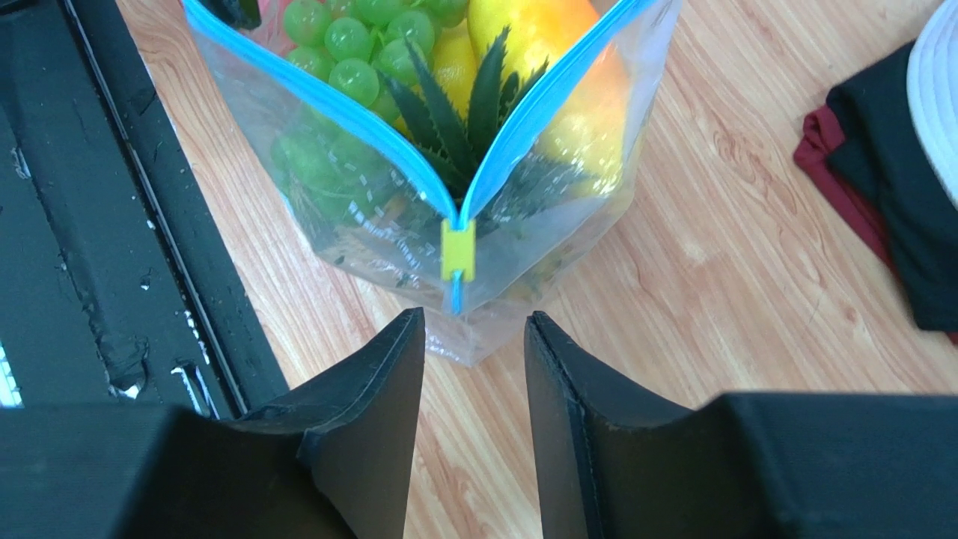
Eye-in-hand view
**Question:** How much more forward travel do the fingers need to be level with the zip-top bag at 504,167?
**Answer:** 0.014 metres in the pointing direction.

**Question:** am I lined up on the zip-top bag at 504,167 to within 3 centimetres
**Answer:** no

